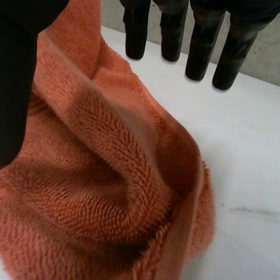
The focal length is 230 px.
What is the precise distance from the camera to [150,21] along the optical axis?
700 millimetres

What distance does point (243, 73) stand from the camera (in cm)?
61.1

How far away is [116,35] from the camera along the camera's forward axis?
27.60 inches

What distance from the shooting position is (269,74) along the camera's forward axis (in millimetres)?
580

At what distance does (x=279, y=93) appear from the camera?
505mm

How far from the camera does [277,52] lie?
1.824 ft
